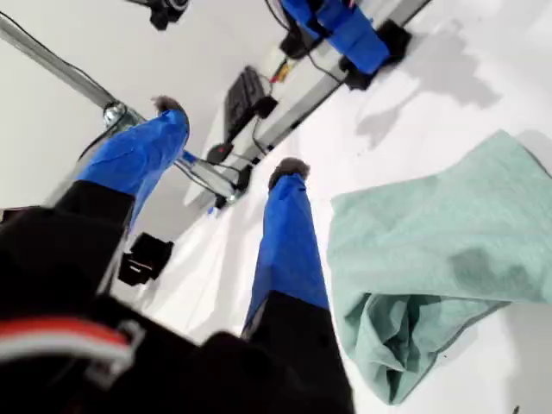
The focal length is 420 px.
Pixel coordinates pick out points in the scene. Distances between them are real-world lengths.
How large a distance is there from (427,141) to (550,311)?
0.218 metres

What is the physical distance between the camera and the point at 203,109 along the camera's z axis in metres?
1.397

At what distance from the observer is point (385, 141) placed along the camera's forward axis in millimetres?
494

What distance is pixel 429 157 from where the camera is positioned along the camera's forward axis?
426mm

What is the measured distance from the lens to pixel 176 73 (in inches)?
51.84

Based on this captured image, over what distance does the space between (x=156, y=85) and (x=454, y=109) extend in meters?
1.088

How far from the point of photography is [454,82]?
0.457 metres

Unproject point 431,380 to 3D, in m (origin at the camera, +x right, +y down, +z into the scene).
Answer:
(0.112, 0.123, 0.301)

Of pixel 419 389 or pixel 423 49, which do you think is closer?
pixel 419 389

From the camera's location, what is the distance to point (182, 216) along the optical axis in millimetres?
1515

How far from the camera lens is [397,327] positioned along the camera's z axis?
32.2 centimetres

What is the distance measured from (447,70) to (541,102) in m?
0.138

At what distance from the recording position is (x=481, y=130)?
39.3 cm

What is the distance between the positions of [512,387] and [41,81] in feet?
4.546

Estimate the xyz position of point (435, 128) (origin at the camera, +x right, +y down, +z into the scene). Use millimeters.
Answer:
(168, -82, 442)

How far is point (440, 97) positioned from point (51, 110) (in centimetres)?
122.7

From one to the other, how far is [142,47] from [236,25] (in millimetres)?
284

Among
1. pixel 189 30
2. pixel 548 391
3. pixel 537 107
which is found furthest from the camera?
pixel 189 30

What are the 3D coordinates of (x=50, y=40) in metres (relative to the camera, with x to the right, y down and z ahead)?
(-0.629, -0.469, 1.205)

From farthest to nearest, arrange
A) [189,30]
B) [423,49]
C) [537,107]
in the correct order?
1. [189,30]
2. [423,49]
3. [537,107]

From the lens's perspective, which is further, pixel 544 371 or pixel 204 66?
pixel 204 66

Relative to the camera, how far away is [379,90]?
56.5 cm
